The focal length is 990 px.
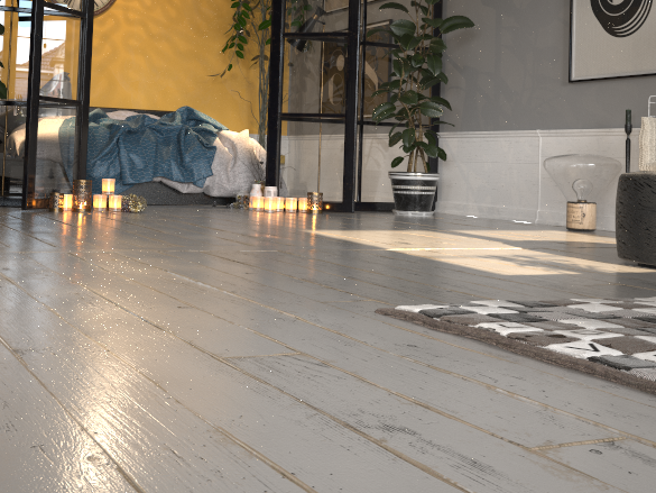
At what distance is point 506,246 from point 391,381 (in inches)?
113

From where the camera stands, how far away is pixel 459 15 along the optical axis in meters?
7.17

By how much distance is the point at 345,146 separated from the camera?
6645 mm

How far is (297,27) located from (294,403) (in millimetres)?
5559

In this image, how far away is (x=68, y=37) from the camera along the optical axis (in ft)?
19.5

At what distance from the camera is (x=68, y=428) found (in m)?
1.25

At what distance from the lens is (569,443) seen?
128cm

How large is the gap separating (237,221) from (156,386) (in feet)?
13.1

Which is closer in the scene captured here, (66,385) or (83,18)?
(66,385)

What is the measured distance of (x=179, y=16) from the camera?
916cm

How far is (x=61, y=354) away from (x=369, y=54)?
18.7 feet

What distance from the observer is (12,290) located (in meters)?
2.44

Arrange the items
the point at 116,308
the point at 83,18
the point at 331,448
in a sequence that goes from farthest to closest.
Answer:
the point at 83,18 > the point at 116,308 > the point at 331,448

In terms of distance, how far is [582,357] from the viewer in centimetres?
174

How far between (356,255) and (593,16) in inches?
118

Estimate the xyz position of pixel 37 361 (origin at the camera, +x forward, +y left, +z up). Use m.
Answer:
(1.64, 0.47, -0.18)

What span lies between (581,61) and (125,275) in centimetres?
401

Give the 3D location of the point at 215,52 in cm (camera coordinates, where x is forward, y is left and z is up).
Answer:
(936, 108, 185)

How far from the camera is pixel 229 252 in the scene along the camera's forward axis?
3.64 metres

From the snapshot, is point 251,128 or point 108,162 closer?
point 108,162

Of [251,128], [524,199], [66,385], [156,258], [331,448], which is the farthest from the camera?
[251,128]

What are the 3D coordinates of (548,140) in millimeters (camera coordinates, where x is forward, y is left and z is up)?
(6333, -1411, 673)

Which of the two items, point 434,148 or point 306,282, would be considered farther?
point 434,148
